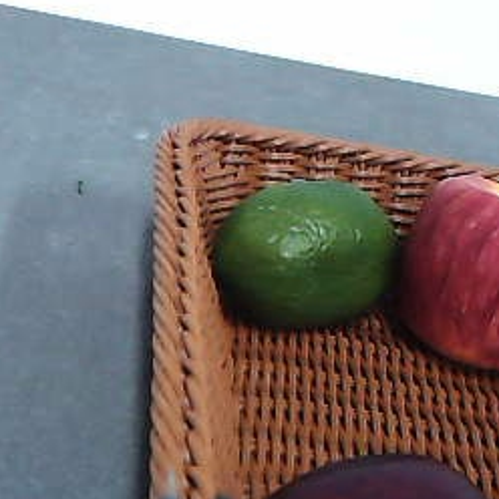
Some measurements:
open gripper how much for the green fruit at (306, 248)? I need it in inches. 2.8
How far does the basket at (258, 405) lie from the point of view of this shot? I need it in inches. 12.8
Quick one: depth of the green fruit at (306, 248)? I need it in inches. 13.2
